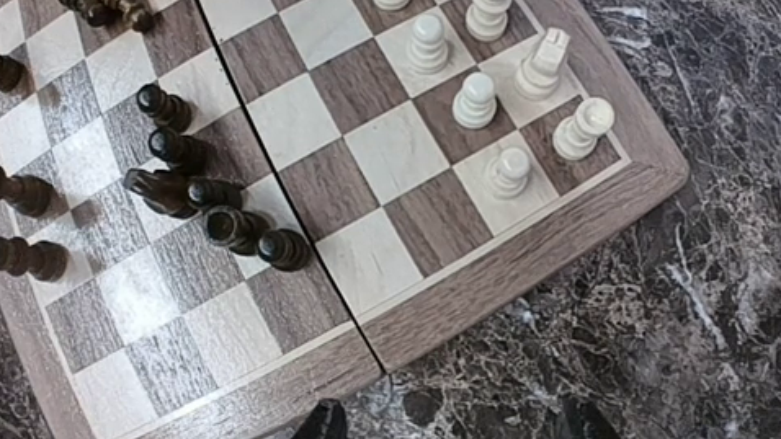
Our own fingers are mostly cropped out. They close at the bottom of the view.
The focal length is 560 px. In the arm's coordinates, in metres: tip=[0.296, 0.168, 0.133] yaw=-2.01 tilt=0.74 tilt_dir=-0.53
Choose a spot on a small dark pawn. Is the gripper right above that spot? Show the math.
Small dark pawn: pixel (160, 106)
Where the gripper would land: (430, 359)
Error right in the picture ≈ -0.099 m
Error up in the picture ≈ 0.089 m
Picture right, in the arm's axes = (cos(yaw), sin(yaw)) = (cos(-2.01), sin(-2.01)) = (-0.425, -0.905)
Picture up, in the arm's axes = (-sin(yaw), cos(yaw)) = (0.905, -0.425)
Move = error right * picture right + error up * picture up = -0.099 * (-0.425, -0.905) + 0.089 * (0.905, -0.425) = (0.123, 0.052) m
Target = tip + move = (0.296, 0.168) + (0.123, 0.052) = (0.419, 0.220) m
Length of the move = sqrt(0.123^2 + 0.052^2) = 0.134 m
Lined up (within 0.02 m)? 0.134 >= 0.02, so no
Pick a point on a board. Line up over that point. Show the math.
Board: pixel (170, 351)
Where the gripper would land: (430, 359)
Error right in the picture ≈ -0.100 m
Error up in the picture ≈ 0.001 m
Picture right, in the arm's axes = (cos(yaw), sin(yaw)) = (cos(-2.01), sin(-2.01)) = (-0.425, -0.905)
Picture up, in the arm's axes = (-sin(yaw), cos(yaw)) = (0.905, -0.425)
Move = error right * picture right + error up * picture up = -0.100 * (-0.425, -0.905) + 0.001 * (0.905, -0.425) = (0.043, 0.090) m
Target = tip + move = (0.296, 0.168) + (0.043, 0.090) = (0.339, 0.258) m
Length of the move = sqrt(0.043^2 + 0.090^2) = 0.100 m
Lined up before moving (within 0.02 m)? 0.100 >= 0.02, so no
